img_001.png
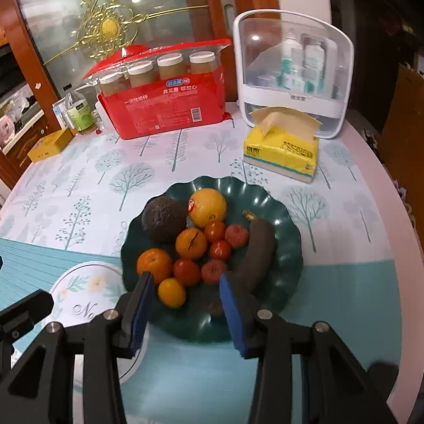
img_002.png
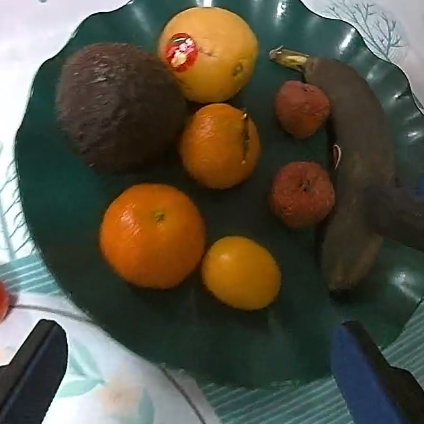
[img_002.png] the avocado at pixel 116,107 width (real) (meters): 0.054
